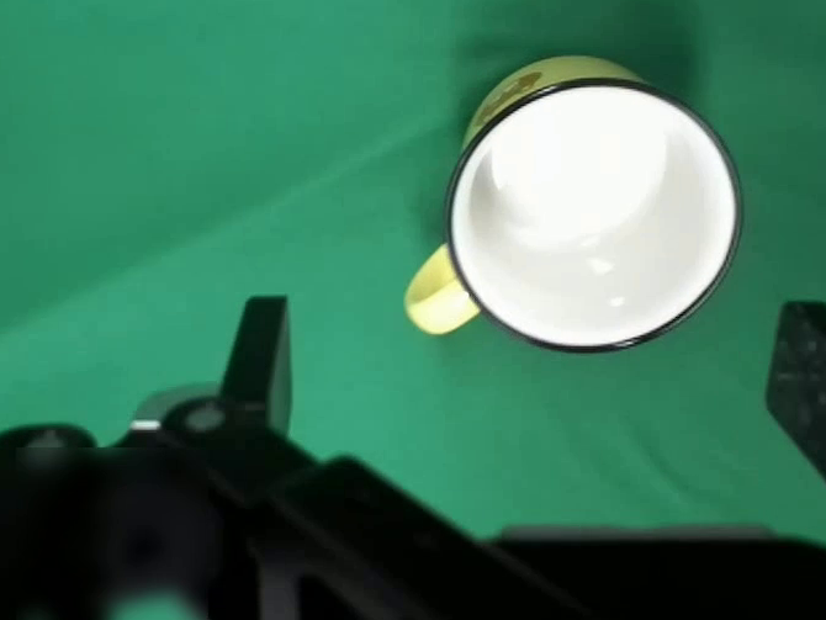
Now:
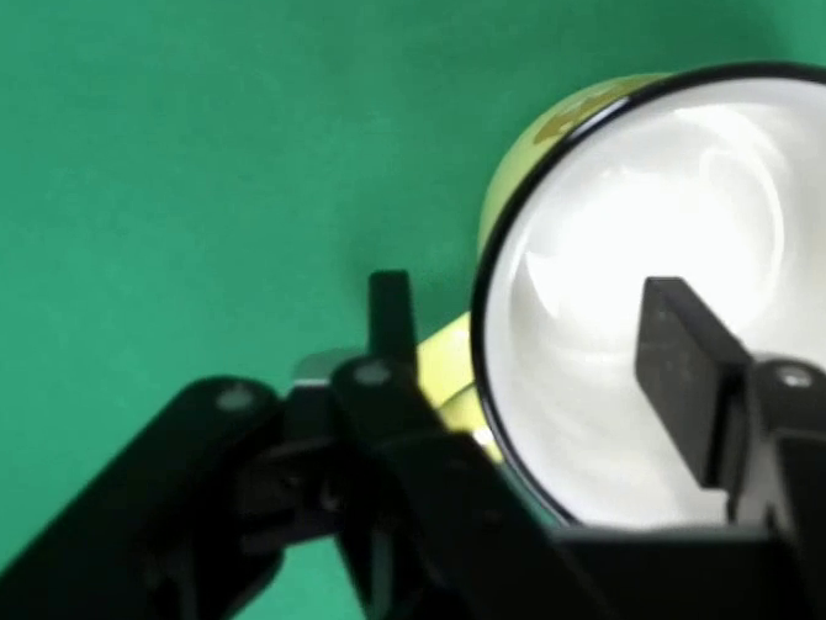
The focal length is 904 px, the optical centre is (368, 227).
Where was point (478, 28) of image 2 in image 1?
[215, 9]
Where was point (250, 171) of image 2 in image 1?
[65, 70]
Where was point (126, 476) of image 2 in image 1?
on the gripper
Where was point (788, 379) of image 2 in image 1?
on the gripper
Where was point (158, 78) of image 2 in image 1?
out of view
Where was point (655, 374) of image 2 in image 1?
on the gripper
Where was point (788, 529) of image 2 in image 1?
on the gripper
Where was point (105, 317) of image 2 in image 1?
out of view
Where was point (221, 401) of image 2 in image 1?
on the gripper
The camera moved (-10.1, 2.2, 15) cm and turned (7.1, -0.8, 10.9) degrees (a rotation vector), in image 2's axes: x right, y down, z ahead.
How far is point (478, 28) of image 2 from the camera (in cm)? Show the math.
Match in image 1: (215, 9)
Lens distortion: small
Without the rotation = (215, 9) rotated by (-7.1, 0.8, -10.9) degrees = (204, 155)
Disparity in x = 204 − 478 = -274 px
Pixels from centre = 204 − 368 = -164 px
Depth = (focal length × move right − pixels from centre × move ahead) / disparity = (904 × (-10.1) − (-164) × 15) / (-274) = (-9130.4 − (-2460)) / (-274) = -6670.4 / (-274) = 24.3 cm
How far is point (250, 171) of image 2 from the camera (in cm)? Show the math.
Match in image 1: (65, 70)
Lens distortion: small
Without the rotation = (65, 70) rotated by (-7.1, 0.8, -10.9) degrees = (68, 241)
Disparity in x = 68 − 250 = -182 px
Pixels from centre = 68 − 368 = -300 px
Depth = (focal length × move right − pixels from centre × move ahead) / disparity = (904 × (-10.1) − (-300) × 15) / (-182) = (-9130.4 − (-4500)) / (-182) = -4630.4 / (-182) = 25.4 cm
